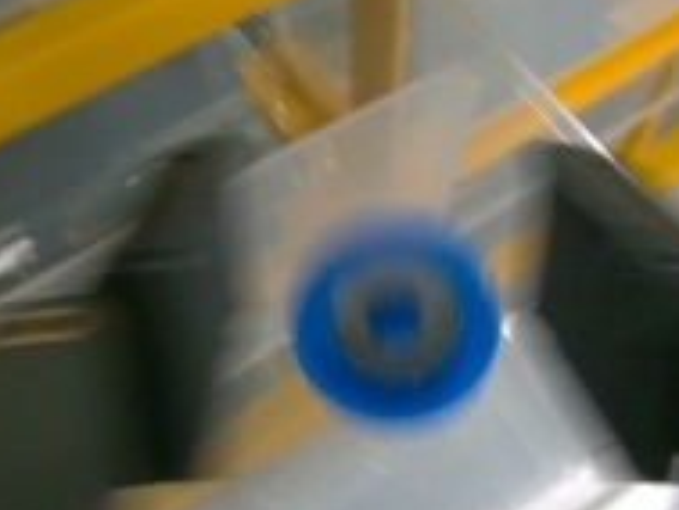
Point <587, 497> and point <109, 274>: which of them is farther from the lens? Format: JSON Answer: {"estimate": "point <587, 497>"}
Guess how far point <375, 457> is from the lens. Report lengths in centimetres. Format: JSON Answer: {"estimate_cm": 29.3}
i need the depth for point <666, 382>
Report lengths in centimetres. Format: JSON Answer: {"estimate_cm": 8.2}
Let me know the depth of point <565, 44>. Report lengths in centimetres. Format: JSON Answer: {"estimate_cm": 21.5}
